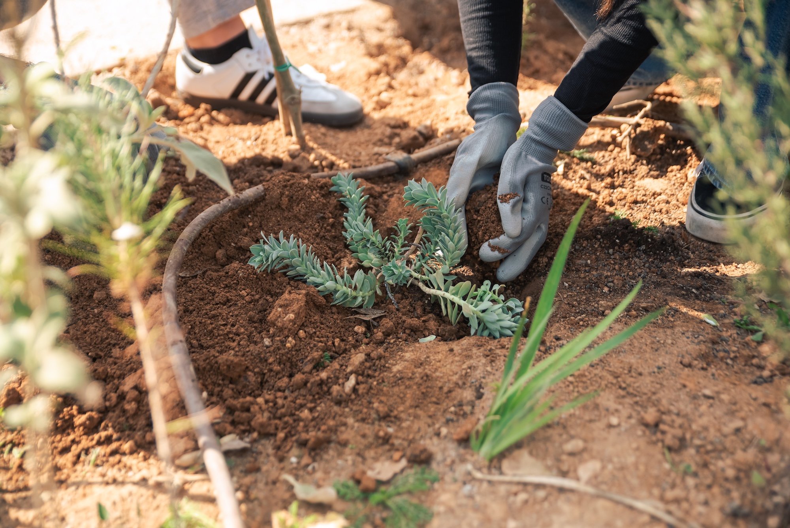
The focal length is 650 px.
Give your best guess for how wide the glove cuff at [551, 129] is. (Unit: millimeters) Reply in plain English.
About 71 mm.
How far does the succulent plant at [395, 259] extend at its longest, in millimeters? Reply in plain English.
around 275 mm
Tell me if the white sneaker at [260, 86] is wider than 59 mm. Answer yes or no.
Yes.
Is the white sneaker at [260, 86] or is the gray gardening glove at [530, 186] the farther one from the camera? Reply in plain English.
The white sneaker sits farther back.
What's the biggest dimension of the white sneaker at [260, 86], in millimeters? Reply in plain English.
Roughly 288 mm at its longest.
